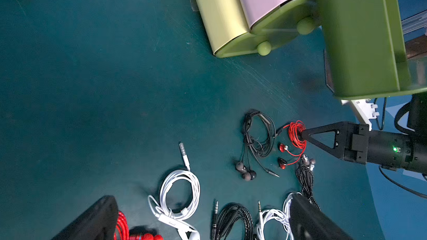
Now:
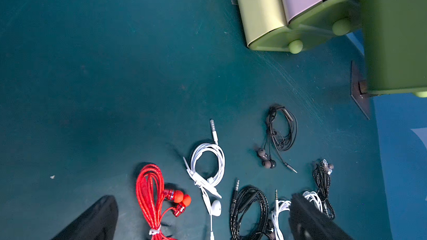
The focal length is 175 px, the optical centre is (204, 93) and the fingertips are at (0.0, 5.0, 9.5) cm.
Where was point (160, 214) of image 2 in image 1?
out of view
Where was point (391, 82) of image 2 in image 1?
[356, 88]
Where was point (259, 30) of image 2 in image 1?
[223, 38]
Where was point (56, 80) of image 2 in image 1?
out of view
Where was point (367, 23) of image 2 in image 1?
[326, 28]
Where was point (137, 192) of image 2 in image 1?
out of view
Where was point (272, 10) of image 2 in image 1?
[233, 15]
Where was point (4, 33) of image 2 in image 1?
out of view
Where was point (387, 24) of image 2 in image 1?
[345, 27]
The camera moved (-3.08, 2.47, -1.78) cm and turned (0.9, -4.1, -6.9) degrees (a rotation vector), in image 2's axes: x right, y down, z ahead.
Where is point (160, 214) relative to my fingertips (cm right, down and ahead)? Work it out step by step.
Match in image 1: out of view, so can't triangulate
Estimated depth ~ 17.2 cm
Right of the camera ~ -4.3 cm
Down from the camera ~ 11.1 cm
Offset = (right, down, depth) - fingertips = (-4.3, 11.1, 17.2) - (0.0, 5.0, 9.5) = (-4.3, 6.1, 7.7) cm
Would the fingertips close on that exact spot? no
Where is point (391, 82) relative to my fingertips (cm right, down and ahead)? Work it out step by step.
Match in image 1: (356, 88)
Lens distortion: small
Without the rotation = (356, 88) rotated by (-0.9, 4.1, 6.9) degrees = (379, 111)
Parallax in y = 111 - 82 = 29 px
Pixels from centre = 111 - 93 = 18 px
Depth = (focal length * move down - pixels from centre * move ahead) / parallax = (175 * 2.47 - 18 * (-1.78)) / 29 = (432.25 - (-32.04)) / 29 = 464.29 / 29 = 16.0 cm
Right of the camera = (x - centre x) * depth / focal length = (391 - 204) * 16.0 / 175 = 17.1 cm
Down from the camera = (y - centre y) * depth / focal length = (82 - 93) * 16.0 / 175 = -1.0 cm
Offset = (right, down, depth) - fingertips = (17.1, -1.0, 16.0) - (0.0, 5.0, 9.5) = (17.1, -6.0, 6.5) cm
Would the fingertips close on that exact spot? no
